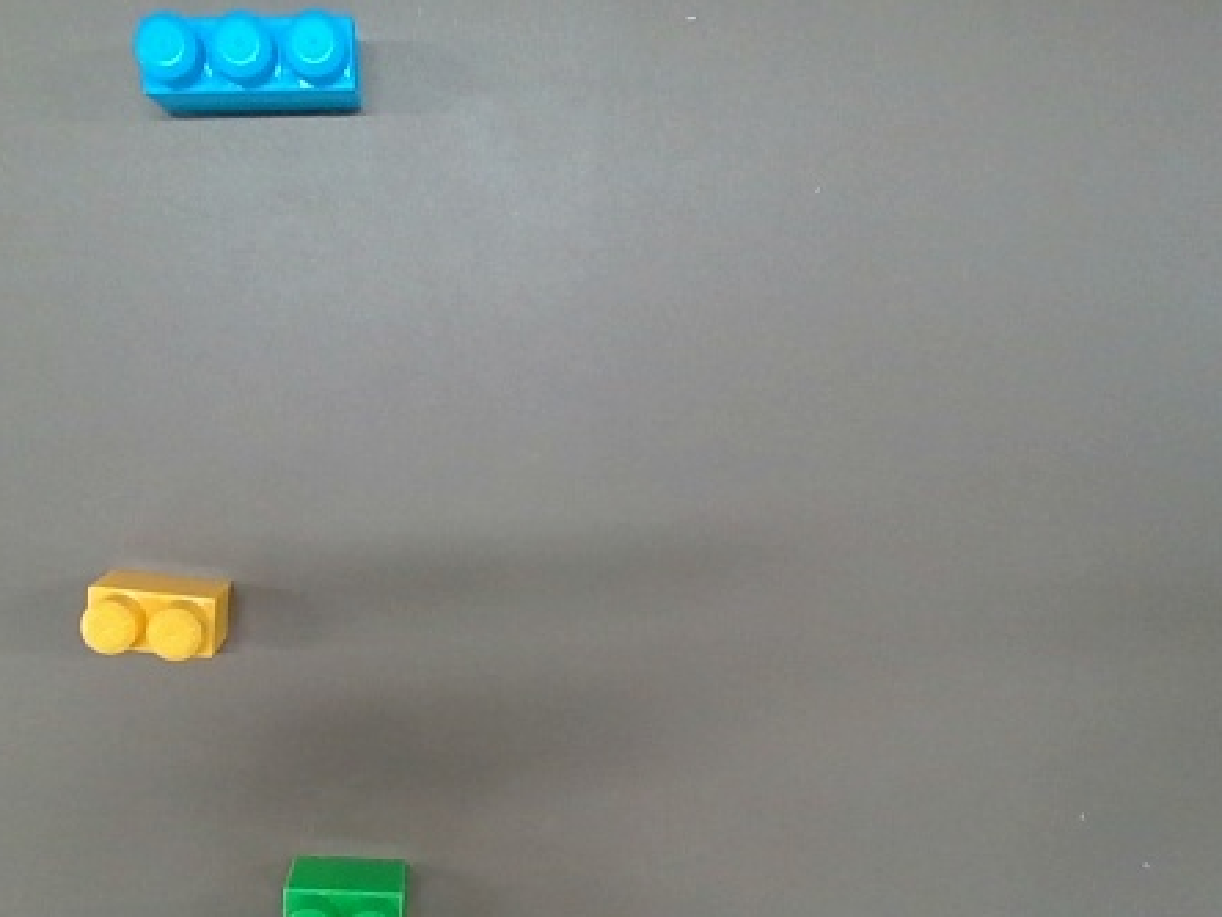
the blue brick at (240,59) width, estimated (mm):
43
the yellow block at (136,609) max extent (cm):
6.6
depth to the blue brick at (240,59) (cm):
45.9
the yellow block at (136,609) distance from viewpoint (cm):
51.8
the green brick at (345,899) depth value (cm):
56.1
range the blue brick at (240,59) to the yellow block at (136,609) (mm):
255
